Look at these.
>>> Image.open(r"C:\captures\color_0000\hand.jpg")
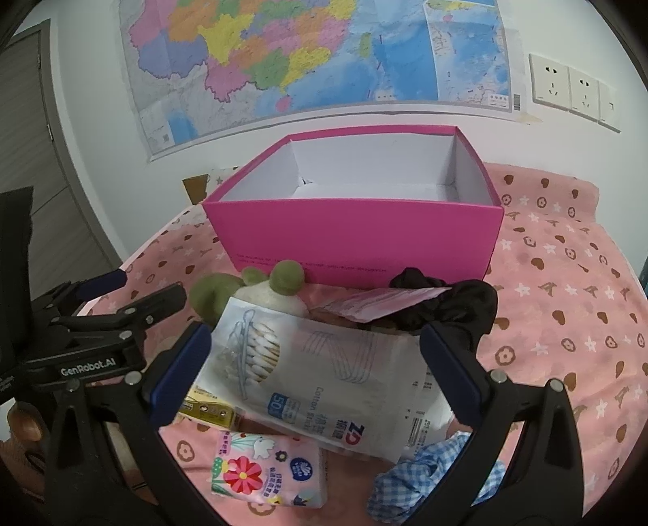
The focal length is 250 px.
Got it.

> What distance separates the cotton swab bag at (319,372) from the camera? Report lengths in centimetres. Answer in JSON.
{"value_cm": 15}
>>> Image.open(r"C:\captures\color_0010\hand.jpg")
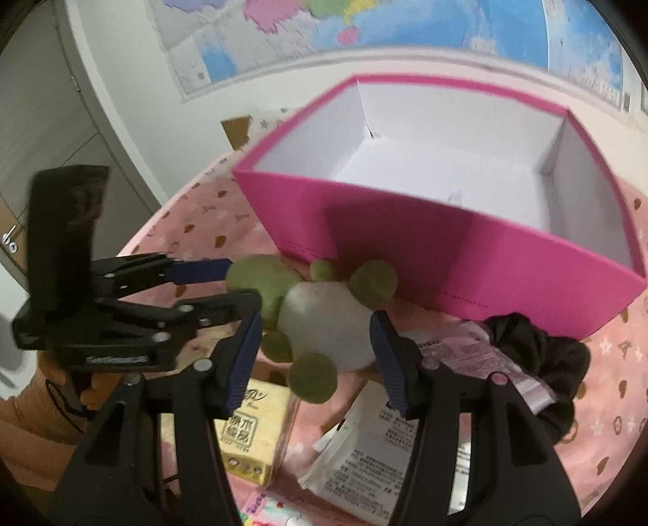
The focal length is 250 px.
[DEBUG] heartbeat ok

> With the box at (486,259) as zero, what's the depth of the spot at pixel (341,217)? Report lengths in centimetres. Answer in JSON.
{"value_cm": 4}
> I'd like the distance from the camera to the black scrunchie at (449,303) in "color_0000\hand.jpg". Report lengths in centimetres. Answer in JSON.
{"value_cm": 17}
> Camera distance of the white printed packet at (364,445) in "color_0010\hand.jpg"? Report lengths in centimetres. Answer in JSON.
{"value_cm": 11}
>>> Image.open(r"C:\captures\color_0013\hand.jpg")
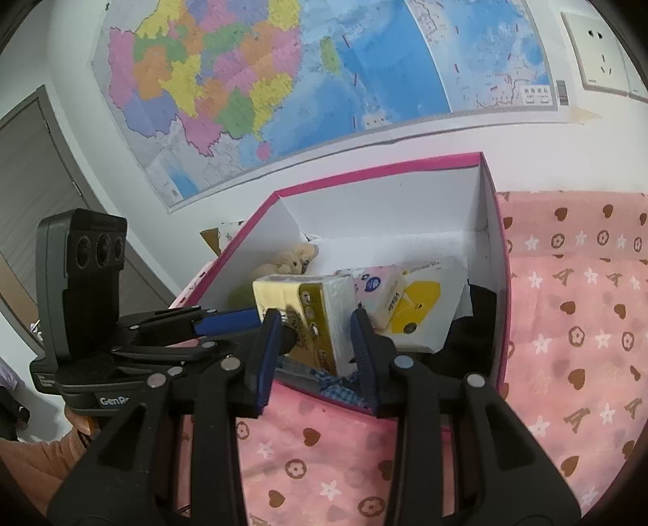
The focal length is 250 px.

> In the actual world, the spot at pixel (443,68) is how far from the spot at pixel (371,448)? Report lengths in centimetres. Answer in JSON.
{"value_cm": 36}
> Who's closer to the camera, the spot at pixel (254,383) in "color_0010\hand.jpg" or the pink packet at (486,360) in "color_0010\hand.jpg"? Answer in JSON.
{"value": "pink packet at (486,360) in \"color_0010\\hand.jpg\""}
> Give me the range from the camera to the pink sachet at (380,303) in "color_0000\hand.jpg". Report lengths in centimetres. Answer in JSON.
{"value_cm": 16}
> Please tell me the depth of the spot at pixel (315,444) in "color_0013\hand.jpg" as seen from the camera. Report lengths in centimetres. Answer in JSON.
{"value_cm": 18}
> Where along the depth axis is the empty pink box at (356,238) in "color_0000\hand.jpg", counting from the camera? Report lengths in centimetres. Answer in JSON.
{"value_cm": 21}
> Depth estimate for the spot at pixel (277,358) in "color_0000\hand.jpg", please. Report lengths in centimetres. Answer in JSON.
{"value_cm": 16}
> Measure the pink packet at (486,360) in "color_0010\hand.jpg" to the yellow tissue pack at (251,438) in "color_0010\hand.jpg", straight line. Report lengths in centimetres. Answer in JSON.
{"value_cm": 14}
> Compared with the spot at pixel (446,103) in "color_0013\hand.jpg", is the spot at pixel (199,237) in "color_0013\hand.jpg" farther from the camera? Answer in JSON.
{"value": true}
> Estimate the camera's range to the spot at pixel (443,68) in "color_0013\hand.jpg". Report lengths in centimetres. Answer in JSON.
{"value_cm": 17}
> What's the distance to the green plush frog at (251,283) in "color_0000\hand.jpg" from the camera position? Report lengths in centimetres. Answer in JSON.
{"value_cm": 21}
